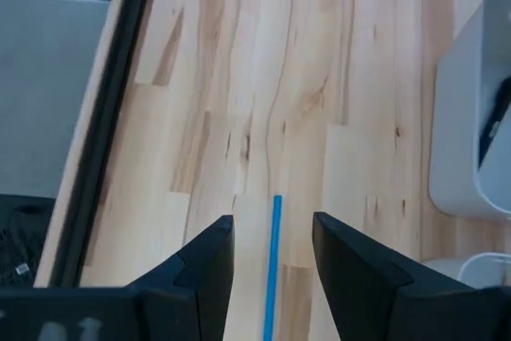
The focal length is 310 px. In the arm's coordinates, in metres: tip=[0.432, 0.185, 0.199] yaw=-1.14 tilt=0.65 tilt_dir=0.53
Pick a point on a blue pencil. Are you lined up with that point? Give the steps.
Blue pencil: pixel (273, 265)
Spot straight below the gripper: (271, 252)
Gap right in the image ~ 0.001 m
Gap up in the image ~ -0.012 m
Image right, in the arm's axes = (cos(yaw), sin(yaw)) = (cos(-1.14), sin(-1.14)) = (0.418, -0.909)
Image up, in the arm's axes = (-sin(yaw), cos(yaw)) = (0.909, 0.418)
Move = gap right * image right + gap up * image up = 0.001 * (0.418, -0.909) + (-0.012) * (0.909, 0.418) = (-0.010, -0.006) m
New position = tip + move = (0.432, 0.185) + (-0.010, -0.006) = (0.422, 0.179) m
Distance to move = sqrt((-0.010)**2 + (-0.006)**2) = 0.012 m
Lined up (within 0.02 m)? 0.012 < 0.02, so yes
